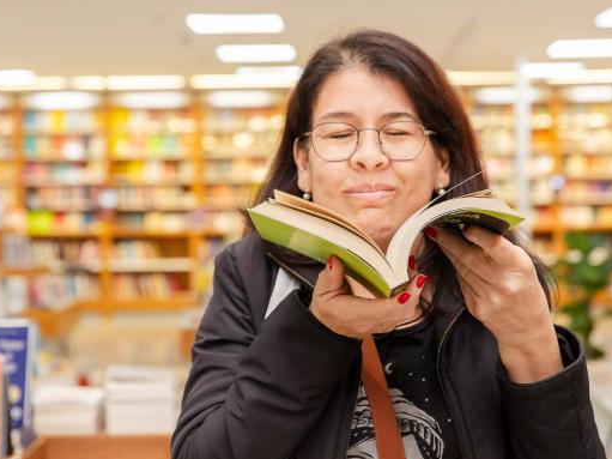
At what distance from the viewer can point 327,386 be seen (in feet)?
3.99

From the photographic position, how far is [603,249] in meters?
6.65

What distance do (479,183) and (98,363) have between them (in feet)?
29.6

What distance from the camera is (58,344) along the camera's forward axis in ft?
29.6

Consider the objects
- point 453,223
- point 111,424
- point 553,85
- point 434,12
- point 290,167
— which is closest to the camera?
point 453,223

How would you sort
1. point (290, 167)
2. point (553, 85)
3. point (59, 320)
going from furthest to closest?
point (553, 85)
point (59, 320)
point (290, 167)

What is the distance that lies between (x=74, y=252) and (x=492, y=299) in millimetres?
12235

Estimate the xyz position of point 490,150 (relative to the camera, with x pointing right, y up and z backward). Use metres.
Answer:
(2.25, 0.97, -12.16)

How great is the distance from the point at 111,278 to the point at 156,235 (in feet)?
2.57

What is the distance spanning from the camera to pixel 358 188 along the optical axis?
1270mm

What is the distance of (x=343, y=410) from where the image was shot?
127cm

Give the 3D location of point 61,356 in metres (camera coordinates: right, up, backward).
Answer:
(-2.08, -1.08, -8.64)

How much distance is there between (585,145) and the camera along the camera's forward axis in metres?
12.4

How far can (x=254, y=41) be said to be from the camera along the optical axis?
28.8 ft

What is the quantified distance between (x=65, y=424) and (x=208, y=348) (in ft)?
5.31

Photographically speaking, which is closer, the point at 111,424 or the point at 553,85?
the point at 111,424

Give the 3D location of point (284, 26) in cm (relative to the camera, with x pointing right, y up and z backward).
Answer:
(-17, 161, -799)

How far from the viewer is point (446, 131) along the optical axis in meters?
1.37

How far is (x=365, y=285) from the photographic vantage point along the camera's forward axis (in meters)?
1.13

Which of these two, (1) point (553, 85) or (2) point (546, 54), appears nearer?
(2) point (546, 54)

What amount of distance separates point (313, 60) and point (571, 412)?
59 centimetres

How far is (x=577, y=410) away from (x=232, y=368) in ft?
1.44

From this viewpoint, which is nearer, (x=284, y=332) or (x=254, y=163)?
(x=284, y=332)
